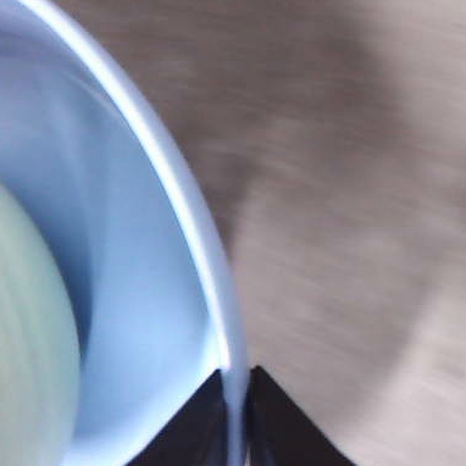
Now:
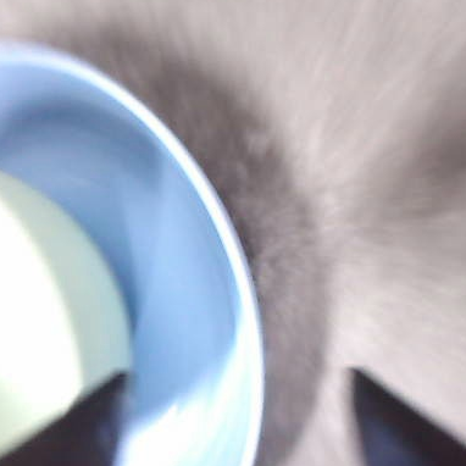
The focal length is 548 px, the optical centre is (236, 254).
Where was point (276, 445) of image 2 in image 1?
hidden
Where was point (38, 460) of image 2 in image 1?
on the gripper
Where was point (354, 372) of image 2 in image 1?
on the gripper
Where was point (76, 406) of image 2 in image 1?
on the gripper
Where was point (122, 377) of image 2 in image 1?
on the gripper
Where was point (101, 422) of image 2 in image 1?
on the gripper
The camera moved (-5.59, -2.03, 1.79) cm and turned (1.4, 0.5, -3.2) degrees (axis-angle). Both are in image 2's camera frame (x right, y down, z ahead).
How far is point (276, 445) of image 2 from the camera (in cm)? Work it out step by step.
In image 1: hidden, so can't triangulate
Estimated depth ≈ 18.7 cm
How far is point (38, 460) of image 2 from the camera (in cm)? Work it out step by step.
In image 1: it moves with the camera, so can't triangulate
Estimated depth ≈ 8.3 cm
